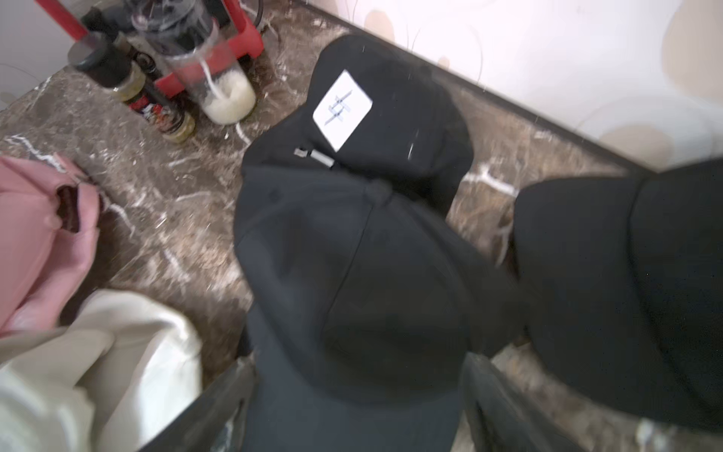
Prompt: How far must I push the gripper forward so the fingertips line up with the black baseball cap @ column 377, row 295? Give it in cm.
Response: Approximately 3.9cm.

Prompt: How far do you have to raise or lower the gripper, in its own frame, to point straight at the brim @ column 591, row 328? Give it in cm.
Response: 5.0cm down.

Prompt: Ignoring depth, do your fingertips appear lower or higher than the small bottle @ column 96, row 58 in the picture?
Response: Lower.

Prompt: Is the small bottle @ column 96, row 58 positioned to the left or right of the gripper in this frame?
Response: Left.

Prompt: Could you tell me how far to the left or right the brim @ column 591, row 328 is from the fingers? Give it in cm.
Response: 15.9cm right.

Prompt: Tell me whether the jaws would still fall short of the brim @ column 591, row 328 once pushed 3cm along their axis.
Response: Yes.

